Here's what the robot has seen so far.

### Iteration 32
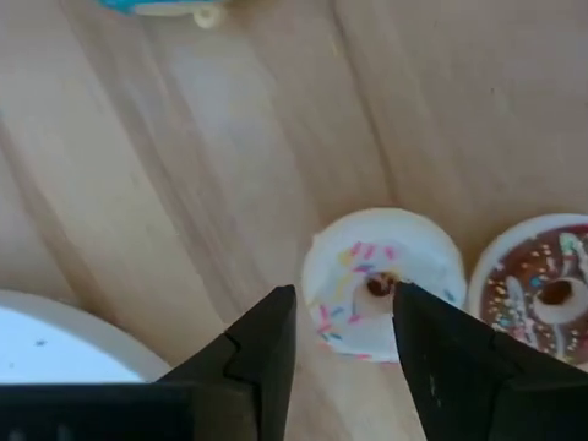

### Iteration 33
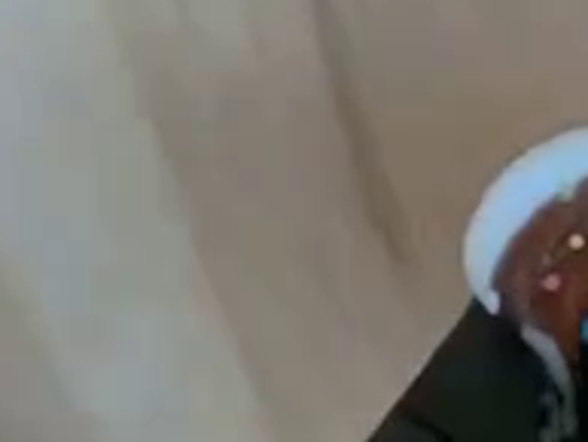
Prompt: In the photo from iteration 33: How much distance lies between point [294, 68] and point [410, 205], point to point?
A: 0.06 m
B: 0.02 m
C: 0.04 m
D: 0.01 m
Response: B

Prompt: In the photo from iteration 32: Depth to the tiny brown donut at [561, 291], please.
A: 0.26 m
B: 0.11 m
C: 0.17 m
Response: B


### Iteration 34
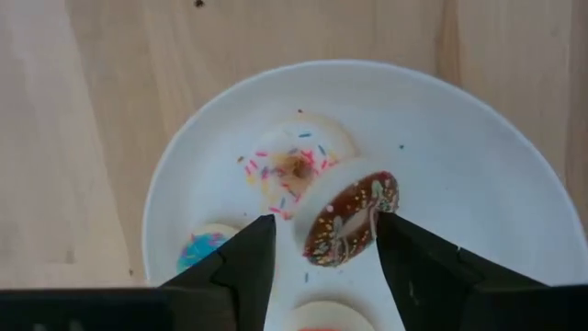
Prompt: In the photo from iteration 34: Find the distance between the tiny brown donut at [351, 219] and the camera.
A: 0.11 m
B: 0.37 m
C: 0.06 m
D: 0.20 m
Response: A

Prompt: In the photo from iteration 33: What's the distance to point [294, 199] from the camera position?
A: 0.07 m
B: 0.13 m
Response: B

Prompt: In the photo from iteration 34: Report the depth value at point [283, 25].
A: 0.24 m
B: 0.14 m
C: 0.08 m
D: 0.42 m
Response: B

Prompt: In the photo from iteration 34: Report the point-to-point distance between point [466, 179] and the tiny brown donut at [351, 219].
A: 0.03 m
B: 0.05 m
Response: B

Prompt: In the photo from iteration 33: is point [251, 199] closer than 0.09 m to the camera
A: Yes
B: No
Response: B

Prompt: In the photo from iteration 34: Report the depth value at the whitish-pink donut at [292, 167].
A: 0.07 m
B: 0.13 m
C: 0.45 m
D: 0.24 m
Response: B

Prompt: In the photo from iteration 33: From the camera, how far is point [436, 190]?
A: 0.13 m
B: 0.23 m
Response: A

